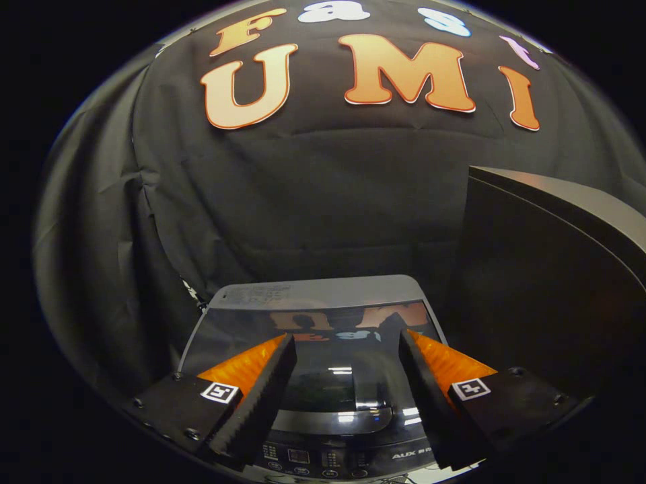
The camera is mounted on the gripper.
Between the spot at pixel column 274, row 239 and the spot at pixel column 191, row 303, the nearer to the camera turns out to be the spot at pixel column 274, row 239.
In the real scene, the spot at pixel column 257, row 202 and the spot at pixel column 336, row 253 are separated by 31.2 centimeters, point to point.
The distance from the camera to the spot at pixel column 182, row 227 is 70.9 centimeters.
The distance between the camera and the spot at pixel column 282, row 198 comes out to 63.7 centimeters.
